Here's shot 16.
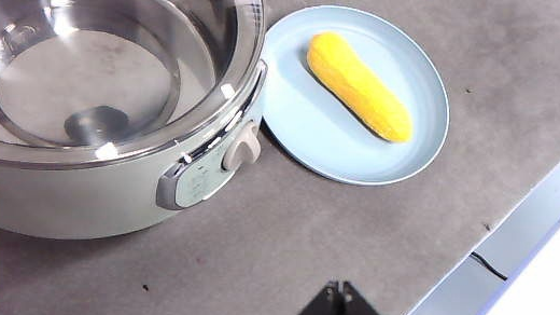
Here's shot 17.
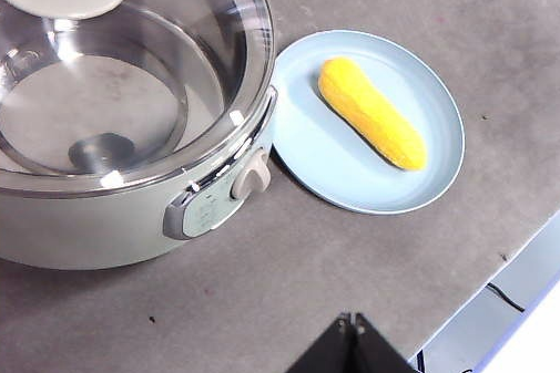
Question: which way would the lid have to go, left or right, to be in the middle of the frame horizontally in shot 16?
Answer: right

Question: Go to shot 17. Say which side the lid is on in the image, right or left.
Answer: left

